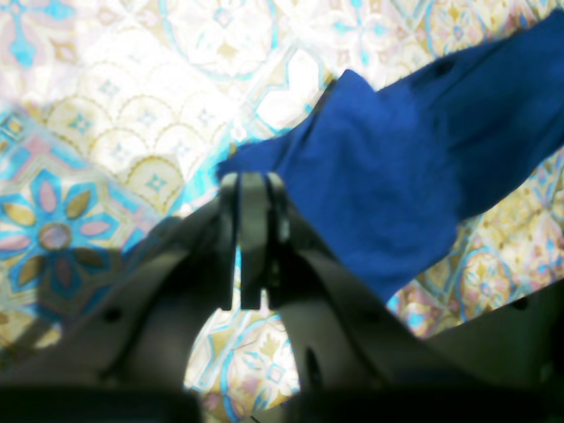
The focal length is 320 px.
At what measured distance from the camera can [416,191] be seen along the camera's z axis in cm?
29.6

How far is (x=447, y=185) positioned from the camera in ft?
1.057

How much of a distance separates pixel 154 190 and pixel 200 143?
4.5cm

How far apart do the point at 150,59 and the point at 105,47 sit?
2.7 centimetres

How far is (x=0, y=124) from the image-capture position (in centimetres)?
16.2

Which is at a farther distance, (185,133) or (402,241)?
(402,241)

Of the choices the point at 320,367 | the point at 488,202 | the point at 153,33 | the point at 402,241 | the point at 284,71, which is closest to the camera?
the point at 320,367

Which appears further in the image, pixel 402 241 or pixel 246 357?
pixel 402 241

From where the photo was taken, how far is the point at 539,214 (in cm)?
40.0

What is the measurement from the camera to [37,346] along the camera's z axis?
6.63 inches

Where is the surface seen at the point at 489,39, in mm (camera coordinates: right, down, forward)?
(215, -179, 354)

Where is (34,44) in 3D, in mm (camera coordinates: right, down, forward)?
(-142, -96, 170)

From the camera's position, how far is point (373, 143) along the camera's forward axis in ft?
0.834

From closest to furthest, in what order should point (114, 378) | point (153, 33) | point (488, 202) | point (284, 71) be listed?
point (114, 378) < point (153, 33) < point (284, 71) < point (488, 202)

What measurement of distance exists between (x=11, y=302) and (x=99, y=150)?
10.0 cm

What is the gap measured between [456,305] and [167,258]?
338mm

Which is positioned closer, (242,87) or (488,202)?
(242,87)

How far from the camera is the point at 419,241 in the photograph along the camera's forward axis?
0.298 metres

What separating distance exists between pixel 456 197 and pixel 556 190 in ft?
0.607

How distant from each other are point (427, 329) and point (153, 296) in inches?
12.41

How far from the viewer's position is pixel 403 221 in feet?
0.953

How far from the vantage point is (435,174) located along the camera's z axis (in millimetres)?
313

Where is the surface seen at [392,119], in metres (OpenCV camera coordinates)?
(0.092, -0.077, 0.279)
